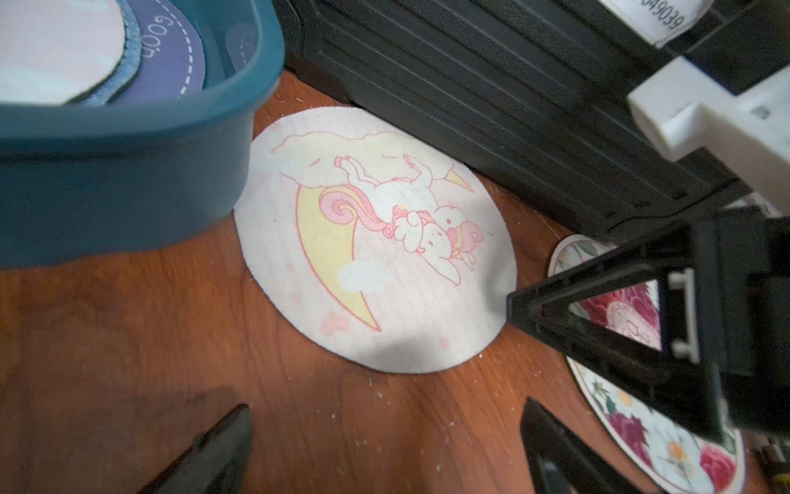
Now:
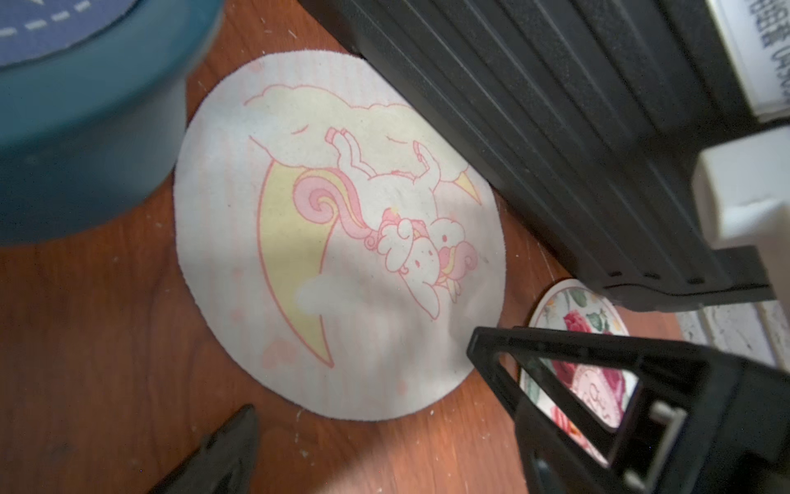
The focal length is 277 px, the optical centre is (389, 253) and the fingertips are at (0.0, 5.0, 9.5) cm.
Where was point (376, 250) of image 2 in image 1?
[393, 237]
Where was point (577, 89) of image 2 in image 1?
[518, 70]
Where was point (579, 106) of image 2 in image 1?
[524, 82]
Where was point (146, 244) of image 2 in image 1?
[230, 250]
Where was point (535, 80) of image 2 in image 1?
[485, 74]
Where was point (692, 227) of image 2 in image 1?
[657, 150]
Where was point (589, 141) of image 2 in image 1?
[541, 106]
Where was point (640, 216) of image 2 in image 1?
[610, 155]
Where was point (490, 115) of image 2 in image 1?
[459, 112]
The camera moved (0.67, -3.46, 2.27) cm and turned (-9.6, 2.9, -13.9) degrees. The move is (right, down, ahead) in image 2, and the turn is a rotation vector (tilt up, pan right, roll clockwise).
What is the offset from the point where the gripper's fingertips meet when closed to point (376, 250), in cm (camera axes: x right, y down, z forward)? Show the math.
Match in image 1: (393, 237)
Lens distortion: small
With the camera's turn undone = (393, 237) rotated by (9.6, -2.9, 13.9) degrees = (389, 190)
Shift in y = 190 - 250 = -60 px
Pixels from centre = 190 - 253 = -63 px
Depth = (focal length · move down - pixels from centre · move ahead) / shift = (277 · (-3.46) - (-63) · 2.27) / (-60) = (-958.42 - (-143.01)) / (-60) = -815.41 / (-60) = 13.6 cm
Right of the camera = (x - centre x) · depth / focal length = (376 - 389) · 13.6 / 277 = -0.6 cm
Down from the camera = (y - centre y) · depth / focal length = (250 - 253) · 13.6 / 277 = -0.1 cm
Offset = (right, down, depth) - fingertips = (-0.6, -0.1, 13.6) - (0.0, 5.0, 9.5) = (-0.6, -5.1, 4.1) cm
If I closed now, would that point be between the fingertips? no
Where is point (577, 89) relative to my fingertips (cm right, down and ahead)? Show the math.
Match in image 1: (518, 70)
Lens distortion: small, but non-square pixels can throw off triangulation
Depth by eye ≈ 11.9 cm
Right of the camera ≈ 8.1 cm
Down from the camera ≈ -6.6 cm
Offset = (right, down, depth) - fingertips = (8.1, -6.6, 11.9) - (0.0, 5.0, 9.5) = (8.1, -11.6, 2.4) cm
If I closed now, would that point be between the fingertips? no
